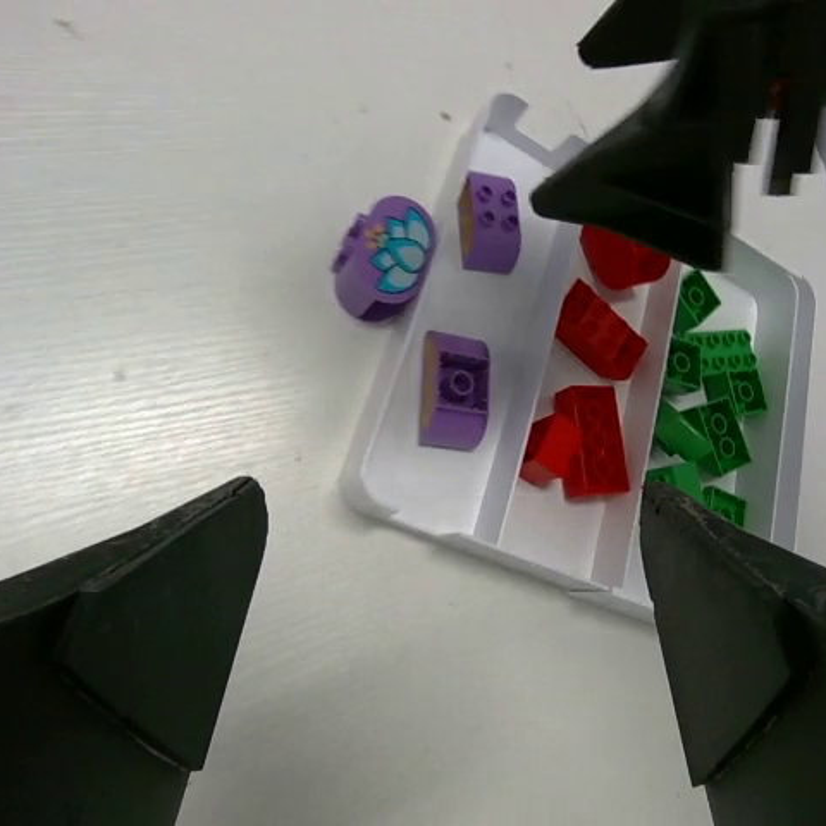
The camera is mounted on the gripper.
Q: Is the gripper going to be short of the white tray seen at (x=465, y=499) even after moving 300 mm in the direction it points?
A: No.
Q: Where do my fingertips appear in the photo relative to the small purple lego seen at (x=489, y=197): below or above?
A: The fingertips appear below the small purple lego seen at (x=489, y=197) in the photo.
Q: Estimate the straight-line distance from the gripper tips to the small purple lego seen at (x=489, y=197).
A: The small purple lego seen at (x=489, y=197) is 287 mm away.
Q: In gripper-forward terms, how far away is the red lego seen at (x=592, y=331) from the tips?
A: Close to 220 mm.
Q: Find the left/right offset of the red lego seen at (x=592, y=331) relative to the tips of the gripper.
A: 76 mm right or so.
